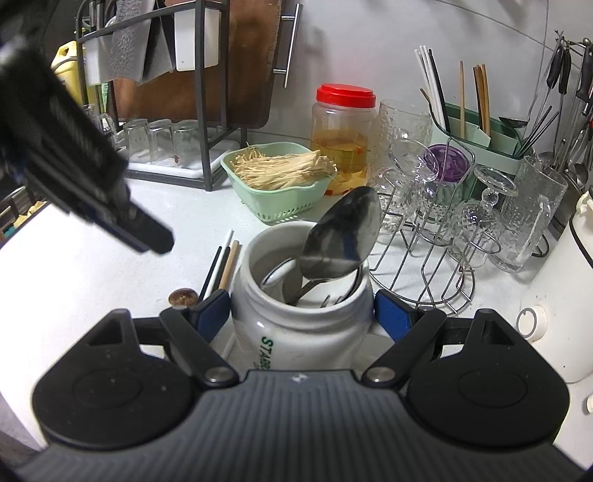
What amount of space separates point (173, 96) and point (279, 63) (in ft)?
0.683

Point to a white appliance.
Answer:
(571,282)

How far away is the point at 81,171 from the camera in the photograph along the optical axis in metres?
0.082

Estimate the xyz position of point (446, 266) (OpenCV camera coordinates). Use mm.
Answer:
(191, 49, 320)

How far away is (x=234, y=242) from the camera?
1.077 ft

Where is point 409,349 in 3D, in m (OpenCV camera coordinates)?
(0.030, 0.034, 0.067)

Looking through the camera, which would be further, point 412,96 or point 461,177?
point 412,96

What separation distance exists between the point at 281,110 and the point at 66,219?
1.461 feet

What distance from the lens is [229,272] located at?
0.291 metres

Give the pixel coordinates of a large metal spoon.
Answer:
(343, 237)

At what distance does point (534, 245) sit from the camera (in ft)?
0.811

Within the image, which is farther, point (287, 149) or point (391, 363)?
point (287, 149)

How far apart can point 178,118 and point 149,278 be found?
1.063 feet

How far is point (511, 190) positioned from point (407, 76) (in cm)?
26.6

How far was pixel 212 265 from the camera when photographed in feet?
0.979

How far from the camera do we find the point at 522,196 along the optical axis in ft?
0.822

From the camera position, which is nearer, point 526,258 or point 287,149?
point 526,258

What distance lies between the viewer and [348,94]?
1.162ft

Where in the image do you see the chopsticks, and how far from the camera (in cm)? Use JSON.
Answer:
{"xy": [219, 262], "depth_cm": 30.4}

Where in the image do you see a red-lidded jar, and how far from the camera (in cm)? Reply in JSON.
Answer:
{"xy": [343, 137], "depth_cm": 38.9}

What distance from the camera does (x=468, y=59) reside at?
331 mm
